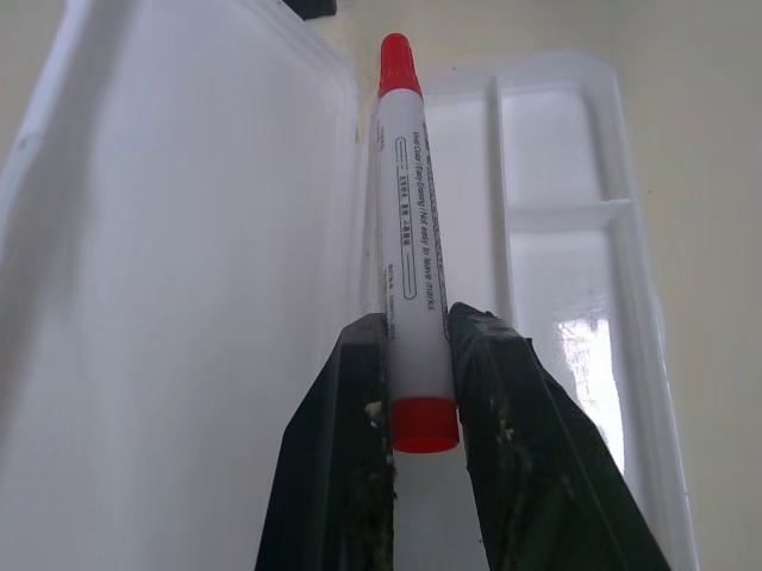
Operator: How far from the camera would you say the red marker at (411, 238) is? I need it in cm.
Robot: 10.4 centimetres
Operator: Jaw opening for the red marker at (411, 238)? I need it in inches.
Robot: 0.5 inches
